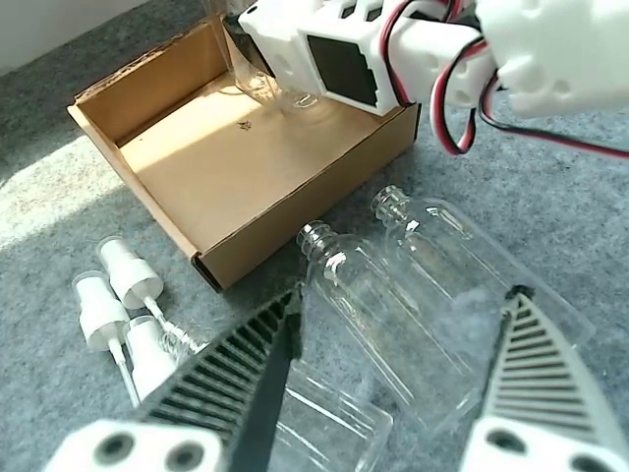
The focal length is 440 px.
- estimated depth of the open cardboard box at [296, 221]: 24.2 cm
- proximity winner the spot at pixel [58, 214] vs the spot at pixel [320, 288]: The spot at pixel [320, 288]
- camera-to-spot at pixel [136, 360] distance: 21.2 cm
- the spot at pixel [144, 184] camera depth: 28.6 cm
